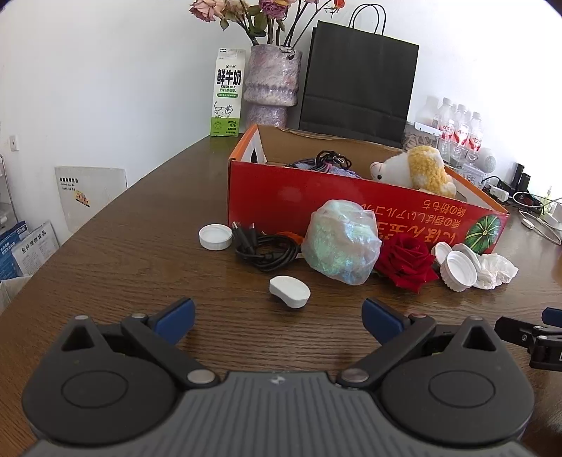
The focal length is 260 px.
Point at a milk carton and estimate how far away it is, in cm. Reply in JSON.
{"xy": [227, 93], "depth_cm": 56.6}
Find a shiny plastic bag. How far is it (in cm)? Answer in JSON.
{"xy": [342, 246], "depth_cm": 18.2}
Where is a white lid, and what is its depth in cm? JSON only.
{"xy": [215, 236], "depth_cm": 22.6}
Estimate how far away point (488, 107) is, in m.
0.562
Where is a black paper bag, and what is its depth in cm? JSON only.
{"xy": [358, 84], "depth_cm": 52.1}
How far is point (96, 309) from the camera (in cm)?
14.7
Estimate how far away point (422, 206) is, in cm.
22.2
